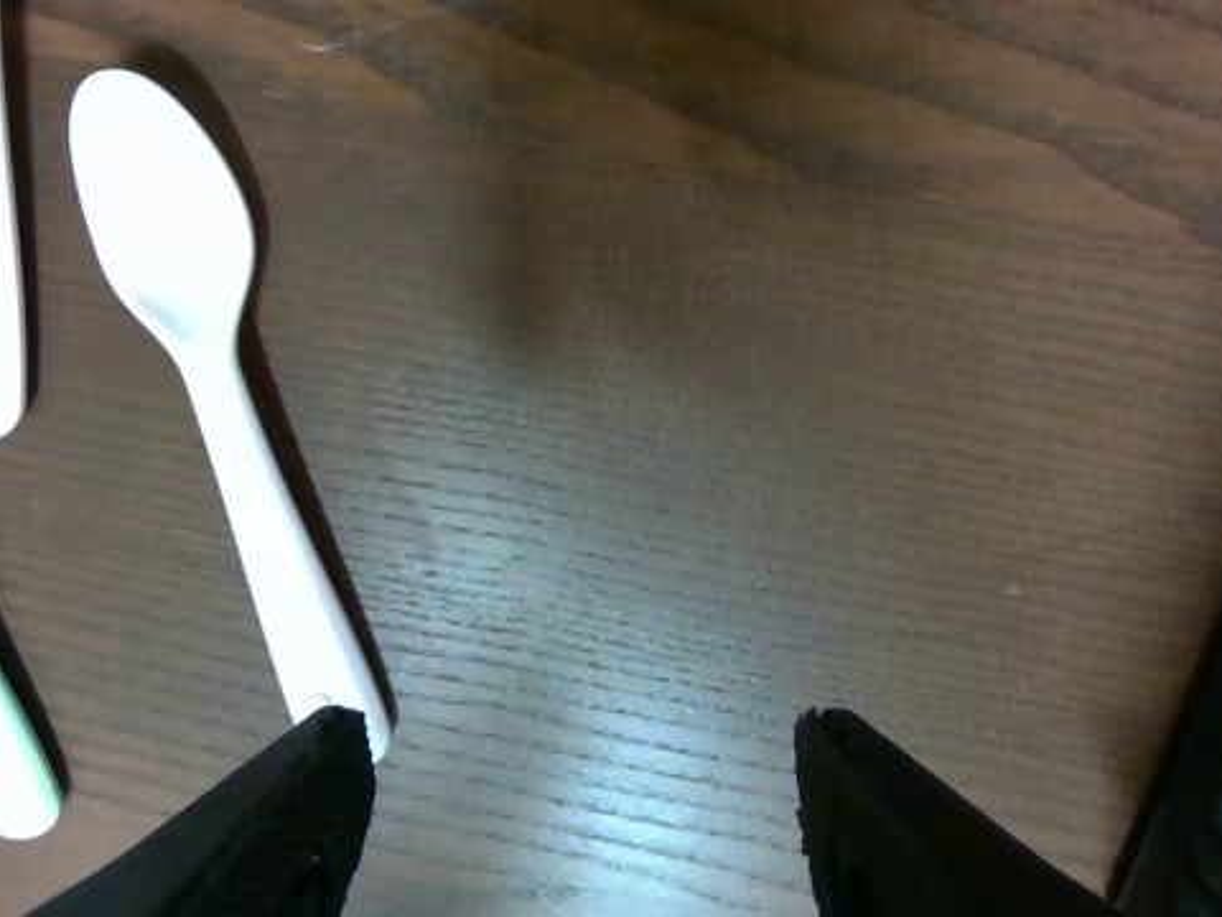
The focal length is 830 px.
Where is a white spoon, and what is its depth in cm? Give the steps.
Pixel: (164, 202)
Opposite edges: (107, 69), (381, 755)
Size in the image = sqrt((381 - 107)^2 + (755 - 69)^2) = 739 px
True size: about 16.0 cm
Distance from the camera = focal length * true size / size in the image = 830 * 16.0 / 739 = 18.0 cm
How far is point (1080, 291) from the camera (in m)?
0.176
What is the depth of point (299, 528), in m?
0.187
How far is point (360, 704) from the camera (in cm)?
19.6
